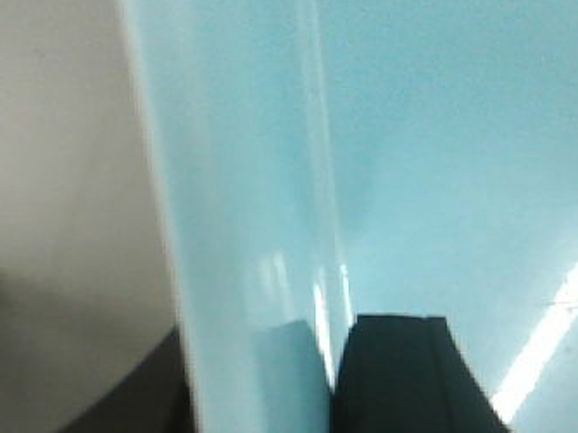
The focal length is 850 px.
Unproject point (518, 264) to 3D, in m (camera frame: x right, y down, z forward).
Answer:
(0.056, 0.012, 0.207)

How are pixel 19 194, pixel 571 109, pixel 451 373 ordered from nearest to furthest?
pixel 451 373 → pixel 571 109 → pixel 19 194

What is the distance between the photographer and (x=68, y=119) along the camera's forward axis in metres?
1.133

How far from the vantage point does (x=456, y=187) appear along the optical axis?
8.13 inches

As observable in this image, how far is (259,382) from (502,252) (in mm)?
130

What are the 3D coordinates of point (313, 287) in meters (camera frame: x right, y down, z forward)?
(0.005, 0.016, 0.189)

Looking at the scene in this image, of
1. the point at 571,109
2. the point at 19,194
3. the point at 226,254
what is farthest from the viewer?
the point at 19,194

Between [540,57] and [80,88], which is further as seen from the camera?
[80,88]

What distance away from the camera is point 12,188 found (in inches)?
40.85

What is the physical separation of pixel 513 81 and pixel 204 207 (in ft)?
0.254

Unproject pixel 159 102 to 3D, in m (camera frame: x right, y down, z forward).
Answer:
(-0.036, -0.032, 0.238)

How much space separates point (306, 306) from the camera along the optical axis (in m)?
0.168

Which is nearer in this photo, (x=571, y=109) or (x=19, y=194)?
(x=571, y=109)

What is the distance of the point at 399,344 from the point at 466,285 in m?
0.104

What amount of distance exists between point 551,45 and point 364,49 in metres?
0.043

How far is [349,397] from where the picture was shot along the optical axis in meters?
0.101

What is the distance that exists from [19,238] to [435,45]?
955mm

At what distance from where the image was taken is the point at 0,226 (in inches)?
41.20

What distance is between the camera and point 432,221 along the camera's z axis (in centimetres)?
21.2

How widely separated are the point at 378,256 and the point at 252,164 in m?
0.055

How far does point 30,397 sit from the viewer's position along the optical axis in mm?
1139

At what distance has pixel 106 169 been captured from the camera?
45.21 inches

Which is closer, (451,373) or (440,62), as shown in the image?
(451,373)
